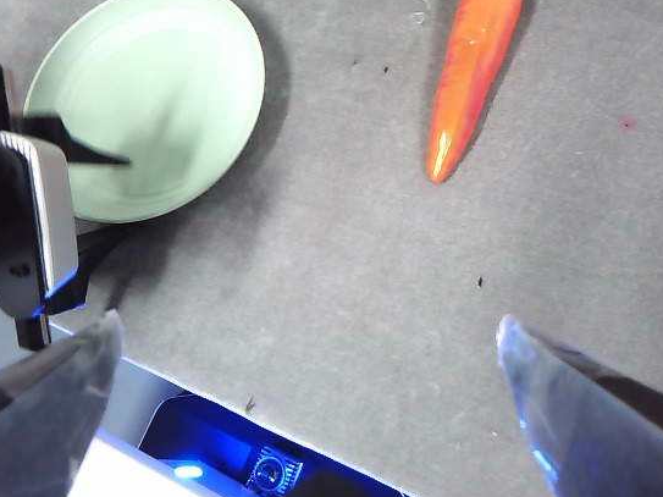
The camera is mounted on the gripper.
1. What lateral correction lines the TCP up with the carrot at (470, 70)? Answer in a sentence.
I need to move sideways to line up with the carrot at (470, 70), and the move is 0.097 m right.
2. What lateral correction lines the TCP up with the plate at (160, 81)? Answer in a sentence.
I need to move sideways to line up with the plate at (160, 81), and the move is 0.121 m left.
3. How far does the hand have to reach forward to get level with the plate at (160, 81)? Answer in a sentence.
To be level with the plate at (160, 81), the gripper must still advance 0.333 m.
